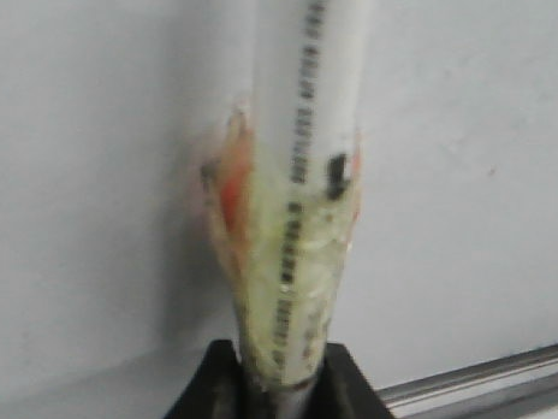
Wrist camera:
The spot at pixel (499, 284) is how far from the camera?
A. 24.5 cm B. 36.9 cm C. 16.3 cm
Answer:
C.
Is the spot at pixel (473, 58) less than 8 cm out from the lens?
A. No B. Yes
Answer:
A.
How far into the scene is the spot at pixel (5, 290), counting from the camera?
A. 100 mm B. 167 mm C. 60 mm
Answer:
A.
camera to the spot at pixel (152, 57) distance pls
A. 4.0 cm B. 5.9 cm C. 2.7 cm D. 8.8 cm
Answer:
D.
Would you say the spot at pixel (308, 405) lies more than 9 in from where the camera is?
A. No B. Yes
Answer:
A.
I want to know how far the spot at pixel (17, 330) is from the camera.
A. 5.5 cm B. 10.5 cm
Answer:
B.
